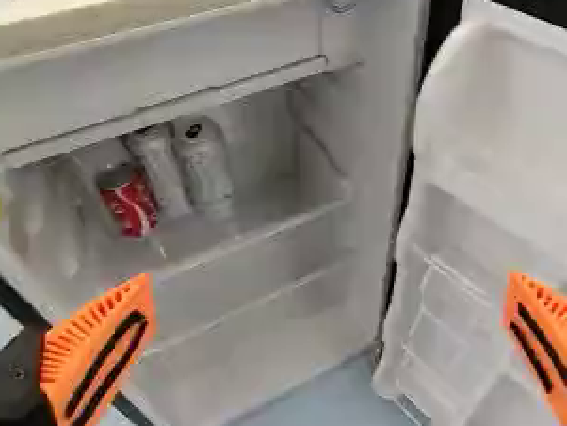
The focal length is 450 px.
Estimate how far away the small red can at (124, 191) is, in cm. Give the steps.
True span ≈ 10.3 cm
Edge pixels: (115, 167), (142, 236)
Apparent span = √((142 − 115)² + (236 − 167)²) = 74 px
Distance from the camera = focal length × true span ÷ apparent span = 450 × 10.3 ÷ 74 = 62.6 cm
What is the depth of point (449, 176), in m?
0.420
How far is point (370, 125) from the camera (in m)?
0.582
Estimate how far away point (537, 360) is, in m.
0.152
